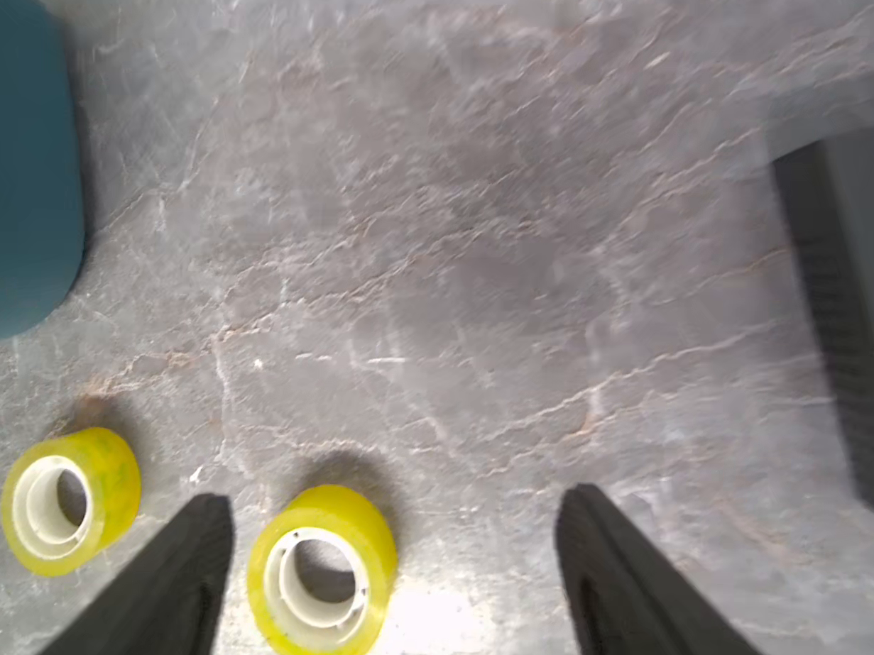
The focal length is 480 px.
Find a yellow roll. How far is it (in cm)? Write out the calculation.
Pixel: (52, 544)
Endpoints: (34, 446), (104, 547)
Size in pixels = √((104 - 34)² + (547 - 446)²) = 123 px
Actual size ≈ 4.5 cm
Depth = focal length × actual size / size in pixels = 480 × 4.5 / 123 = 17.6 cm
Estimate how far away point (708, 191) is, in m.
0.156
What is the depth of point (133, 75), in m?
0.204
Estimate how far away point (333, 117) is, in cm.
18.5
